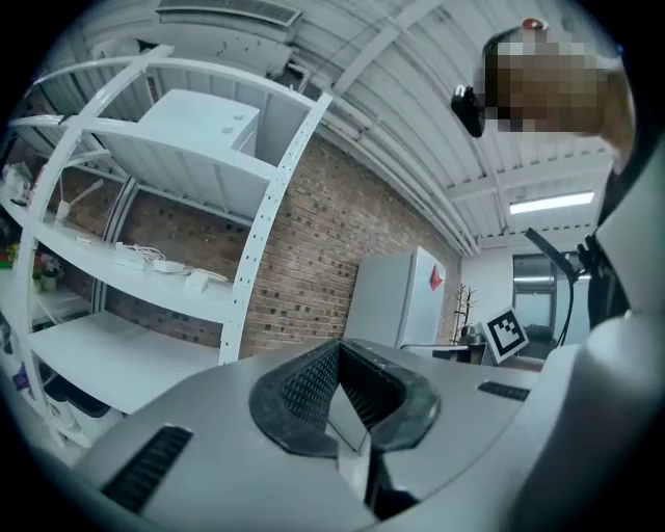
Prompt: Which is the far one, point (207, 344) or point (324, 140)?
Response: My answer is point (324, 140).

Prompt: Point (439, 306) to point (468, 295), how far (centimetres)?
Response: 247 centimetres

Prompt: Depth to point (439, 306), please. (Unit: centimetres)
Response: It's 107 centimetres away.

Prompt: At what distance from the camera does point (299, 200) appear (centimetres)?
Response: Estimated at 117 centimetres.

